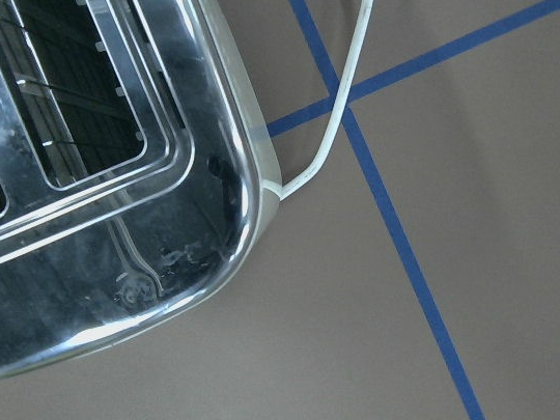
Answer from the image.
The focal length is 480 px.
Need depth of the surface at [56, 270] from the camera.
A. 49.8cm B. 86.0cm C. 16.7cm D. 28.9cm
Answer: C
what is distance of the surface at [370, 253] to the camera
A. 34.5cm B. 54.8cm
Answer: A
How far back from the surface at [109, 244] is the surface at [422, 32] along the optical axis?
A. 69.3cm B. 33.7cm C. 16.4cm
Answer: C
